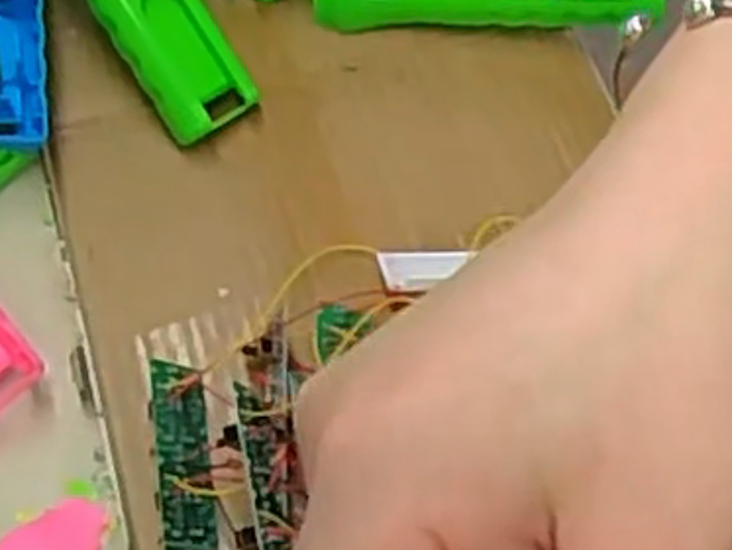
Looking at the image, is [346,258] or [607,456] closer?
[607,456]

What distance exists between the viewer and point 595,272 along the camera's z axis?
19.6 centimetres

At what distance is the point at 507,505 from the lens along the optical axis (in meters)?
0.187

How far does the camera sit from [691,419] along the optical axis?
18.6 cm

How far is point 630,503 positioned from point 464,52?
0.409 m

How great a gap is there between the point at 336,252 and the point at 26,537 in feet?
0.528

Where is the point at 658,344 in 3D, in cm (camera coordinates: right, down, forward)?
(4.3, 1.0, 18.9)

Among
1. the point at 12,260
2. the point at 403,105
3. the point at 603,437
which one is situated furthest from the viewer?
the point at 403,105

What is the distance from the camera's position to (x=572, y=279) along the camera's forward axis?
0.196 m

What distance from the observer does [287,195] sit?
524 millimetres

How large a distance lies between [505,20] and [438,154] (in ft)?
0.233

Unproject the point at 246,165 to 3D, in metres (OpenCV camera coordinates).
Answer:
(-0.050, -0.045, 0.528)

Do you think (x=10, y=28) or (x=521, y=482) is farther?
(x=10, y=28)

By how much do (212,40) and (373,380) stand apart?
14.23 inches

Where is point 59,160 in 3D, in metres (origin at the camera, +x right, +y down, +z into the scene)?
(-0.125, -0.047, 0.517)

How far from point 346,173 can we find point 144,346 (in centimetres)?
11.6

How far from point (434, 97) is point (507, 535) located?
0.390 meters

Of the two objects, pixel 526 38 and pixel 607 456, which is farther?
pixel 526 38

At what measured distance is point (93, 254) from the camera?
49.7 cm

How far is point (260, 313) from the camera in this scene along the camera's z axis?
1.598 ft

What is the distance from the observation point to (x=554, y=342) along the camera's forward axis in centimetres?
18.9

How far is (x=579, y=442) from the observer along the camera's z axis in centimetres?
18.5

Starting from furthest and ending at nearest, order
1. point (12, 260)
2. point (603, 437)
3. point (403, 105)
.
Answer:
point (403, 105) > point (12, 260) > point (603, 437)
